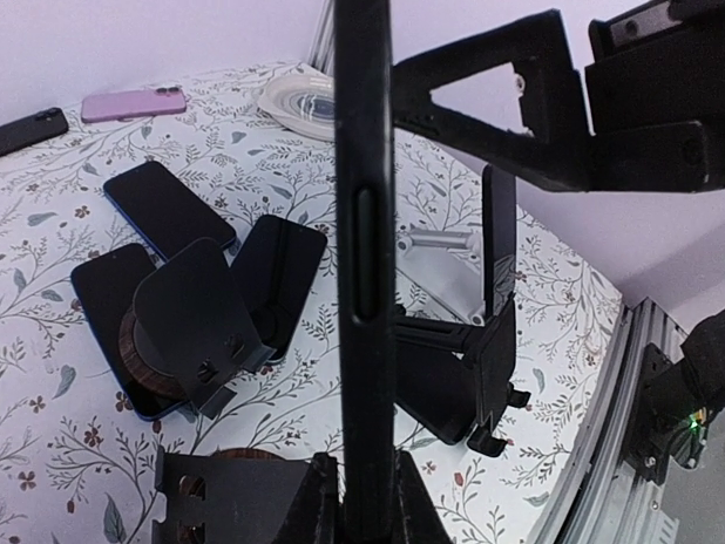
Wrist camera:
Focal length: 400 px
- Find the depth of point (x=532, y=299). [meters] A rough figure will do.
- 0.42 m
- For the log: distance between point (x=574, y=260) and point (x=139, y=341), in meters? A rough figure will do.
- 0.53 m
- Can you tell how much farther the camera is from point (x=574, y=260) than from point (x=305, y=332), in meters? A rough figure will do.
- 0.20 m
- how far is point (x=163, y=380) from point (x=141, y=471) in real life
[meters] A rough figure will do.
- 0.06 m
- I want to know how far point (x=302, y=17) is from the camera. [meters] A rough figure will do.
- 0.62 m
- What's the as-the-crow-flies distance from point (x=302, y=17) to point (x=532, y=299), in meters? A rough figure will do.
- 0.61 m
